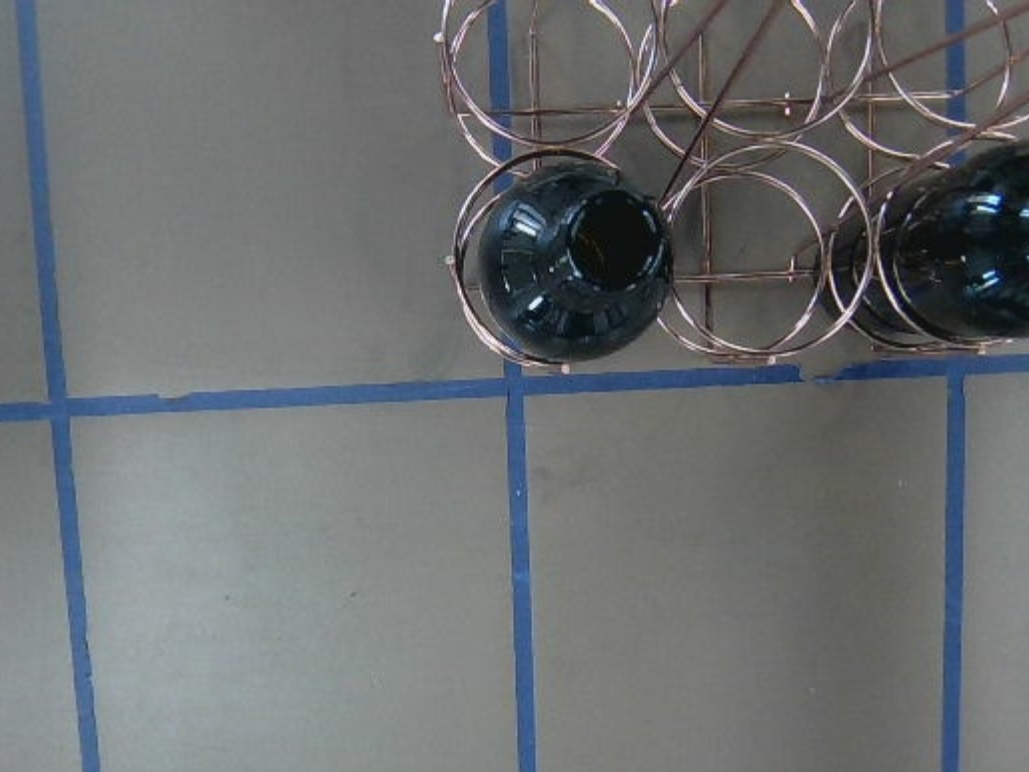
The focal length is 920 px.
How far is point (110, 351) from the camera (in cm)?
49.1
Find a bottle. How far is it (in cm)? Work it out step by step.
Location: (1010, 245)
Edge pixels: (995, 149), (995, 339)
Apparent span = 339 - 149 = 190 px
Physical span ≈ 6.8 cm
Depth = focal length · physical span / apparent span = 920 · 6.8 / 190 = 32.9 cm
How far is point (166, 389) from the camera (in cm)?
49.3
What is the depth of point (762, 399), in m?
0.50
